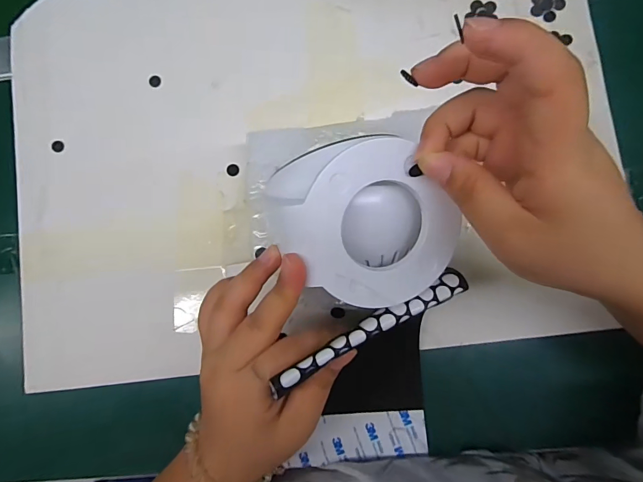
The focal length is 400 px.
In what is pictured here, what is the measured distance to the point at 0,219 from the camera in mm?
348

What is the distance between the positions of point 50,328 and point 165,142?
185mm

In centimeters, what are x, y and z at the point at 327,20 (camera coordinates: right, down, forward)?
(0.5, -18.8, 34.1)

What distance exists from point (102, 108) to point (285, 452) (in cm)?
31.6

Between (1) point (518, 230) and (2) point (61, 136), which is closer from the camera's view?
(1) point (518, 230)

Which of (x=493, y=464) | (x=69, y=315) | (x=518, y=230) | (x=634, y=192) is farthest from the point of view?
(x=69, y=315)

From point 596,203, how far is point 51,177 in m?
0.391

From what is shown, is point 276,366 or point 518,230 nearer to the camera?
point 518,230

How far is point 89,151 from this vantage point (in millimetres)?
350

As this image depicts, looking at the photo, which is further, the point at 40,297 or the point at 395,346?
the point at 40,297

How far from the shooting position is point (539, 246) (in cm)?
16.7

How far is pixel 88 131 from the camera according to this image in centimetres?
35.1

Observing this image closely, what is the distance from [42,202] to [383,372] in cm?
31.8

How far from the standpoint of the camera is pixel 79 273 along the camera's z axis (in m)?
0.338

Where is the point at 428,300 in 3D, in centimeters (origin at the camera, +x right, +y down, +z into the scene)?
(5.9, 3.3, 22.1)

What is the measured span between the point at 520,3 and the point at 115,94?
351 mm

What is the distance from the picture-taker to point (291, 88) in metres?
0.342

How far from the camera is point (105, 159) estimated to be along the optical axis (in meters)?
0.349

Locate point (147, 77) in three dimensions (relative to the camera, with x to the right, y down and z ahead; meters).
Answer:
(-0.151, -0.143, 0.350)

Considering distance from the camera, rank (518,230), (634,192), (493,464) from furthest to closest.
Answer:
(634,192), (493,464), (518,230)

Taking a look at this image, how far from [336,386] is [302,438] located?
7.0 cm

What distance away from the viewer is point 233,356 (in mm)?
208

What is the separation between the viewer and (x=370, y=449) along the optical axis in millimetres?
302
